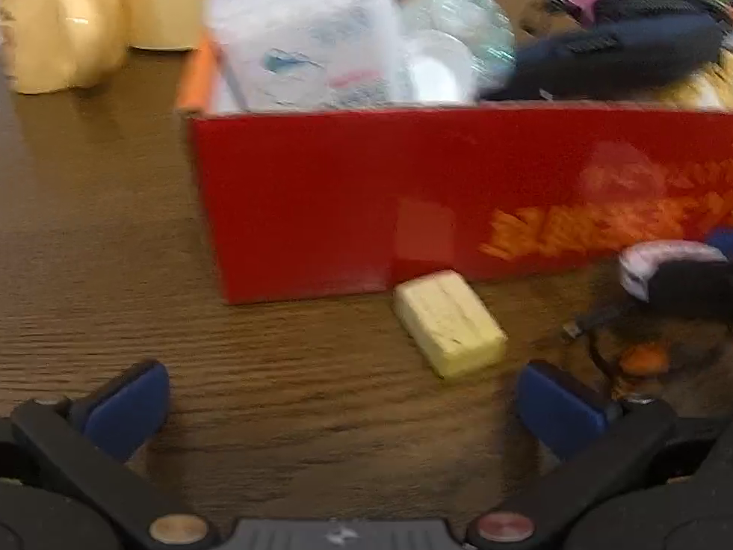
- What width must the gripper clear to close on the yellow block?
- about 0.025 m
- The yellow mug vs the yellow block, which is nearer the lens?
- the yellow block
